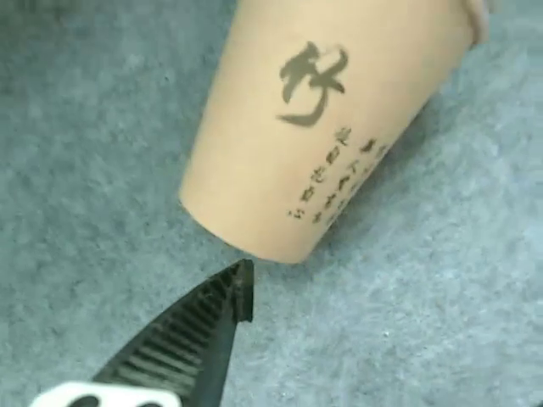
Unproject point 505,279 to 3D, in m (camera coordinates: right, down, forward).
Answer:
(0.098, 0.033, 0.160)

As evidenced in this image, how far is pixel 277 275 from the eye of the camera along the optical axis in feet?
0.60

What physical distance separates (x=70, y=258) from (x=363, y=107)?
166 millimetres

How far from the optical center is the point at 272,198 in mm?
116

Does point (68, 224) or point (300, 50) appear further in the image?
point (68, 224)

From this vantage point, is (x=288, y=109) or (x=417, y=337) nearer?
(x=288, y=109)

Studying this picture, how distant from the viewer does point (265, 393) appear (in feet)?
0.63

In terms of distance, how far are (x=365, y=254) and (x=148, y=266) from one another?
0.346ft

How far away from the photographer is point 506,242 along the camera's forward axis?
0.16 metres

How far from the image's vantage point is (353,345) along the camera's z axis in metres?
0.18

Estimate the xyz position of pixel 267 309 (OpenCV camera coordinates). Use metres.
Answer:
(0.000, 0.053, 0.185)

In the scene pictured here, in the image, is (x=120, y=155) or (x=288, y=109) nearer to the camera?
(x=288, y=109)

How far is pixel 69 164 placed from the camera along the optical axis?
7.55 inches

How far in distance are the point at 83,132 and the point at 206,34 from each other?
77 millimetres

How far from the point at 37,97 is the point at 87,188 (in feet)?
0.17

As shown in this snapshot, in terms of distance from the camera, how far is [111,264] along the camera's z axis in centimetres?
19.4

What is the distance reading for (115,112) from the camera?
0.604ft
